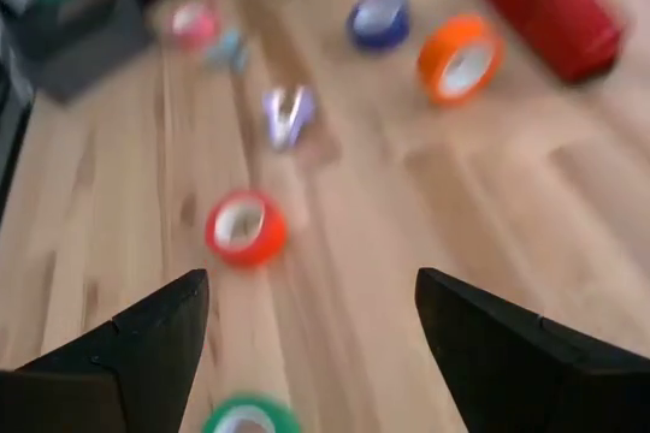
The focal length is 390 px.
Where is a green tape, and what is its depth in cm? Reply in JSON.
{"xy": [256, 409], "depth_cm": 24.1}
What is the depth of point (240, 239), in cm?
31.3
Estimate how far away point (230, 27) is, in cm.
51.5
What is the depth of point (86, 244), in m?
0.399
